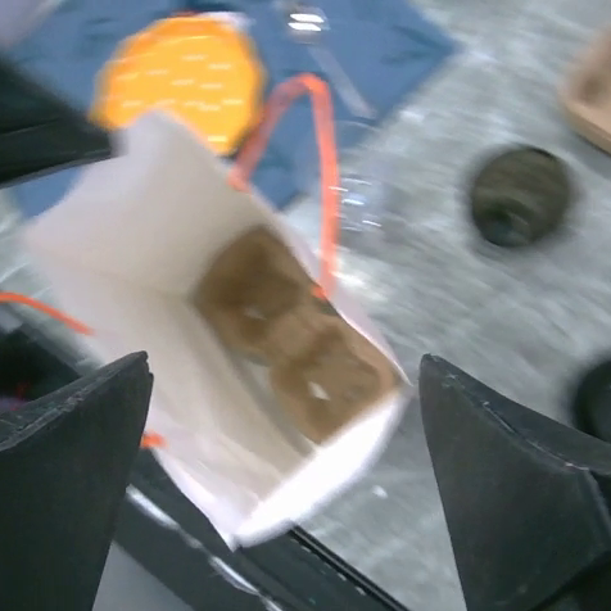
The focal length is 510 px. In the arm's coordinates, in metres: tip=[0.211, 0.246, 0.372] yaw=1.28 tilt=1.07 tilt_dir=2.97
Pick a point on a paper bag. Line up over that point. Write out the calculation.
Paper bag: pixel (129, 249)
Going straight down, the gripper lands at: (376, 389)
Offset right in the picture ≈ -0.165 m
Offset up in the picture ≈ 0.100 m
Picture right, in the arm's axes = (cos(yaw), sin(yaw)) = (cos(1.28), sin(1.28)) = (0.287, 0.958)
Picture up, in the arm's axes = (-sin(yaw), cos(yaw)) = (-0.958, 0.287)
Move = offset right × picture right + offset up × picture up = -0.165 × (0.287, 0.958) + 0.100 × (-0.958, 0.287) = (-0.143, -0.129) m
Goal = tip + move = (0.211, 0.246) + (-0.143, -0.129) = (0.068, 0.117) m
Length of the move = √((-0.143)² + (-0.129)²) = 0.193 m
Lined up already (within 0.02 m)? 0.193 ≥ 0.02, so no
